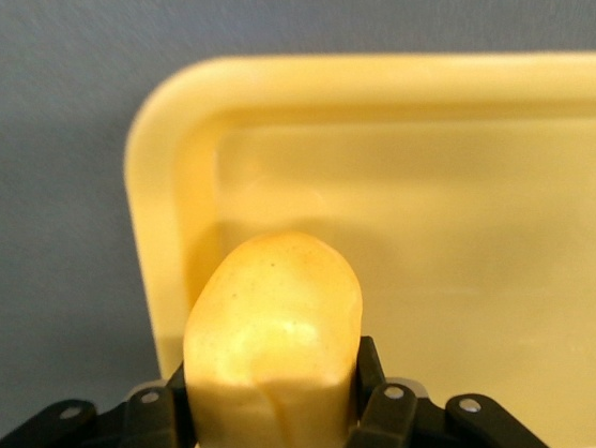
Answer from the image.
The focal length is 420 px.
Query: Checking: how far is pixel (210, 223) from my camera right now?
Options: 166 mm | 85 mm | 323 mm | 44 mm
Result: 166 mm
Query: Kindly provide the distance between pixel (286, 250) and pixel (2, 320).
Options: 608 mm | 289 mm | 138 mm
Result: 138 mm
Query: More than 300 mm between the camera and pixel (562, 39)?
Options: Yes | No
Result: No
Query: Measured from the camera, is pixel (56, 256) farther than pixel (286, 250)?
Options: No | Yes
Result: Yes
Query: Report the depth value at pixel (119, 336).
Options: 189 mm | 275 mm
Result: 189 mm
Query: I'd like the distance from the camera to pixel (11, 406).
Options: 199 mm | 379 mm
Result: 199 mm
